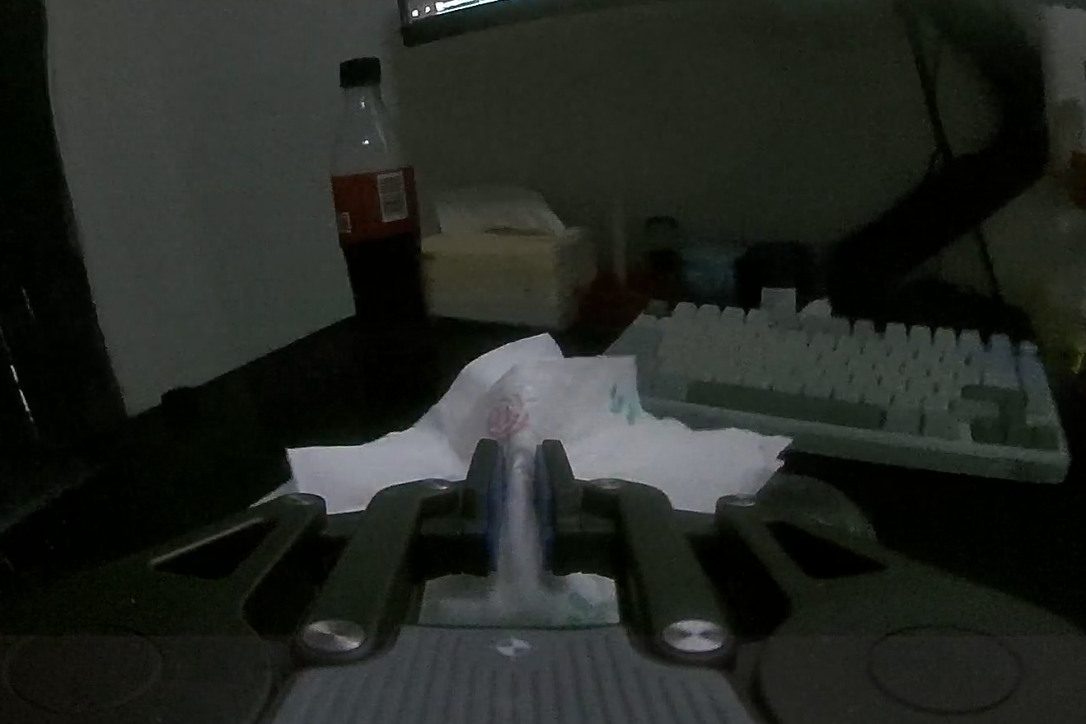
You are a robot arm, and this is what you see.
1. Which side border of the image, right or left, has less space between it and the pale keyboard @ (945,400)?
right
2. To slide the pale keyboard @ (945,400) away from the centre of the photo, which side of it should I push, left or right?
left
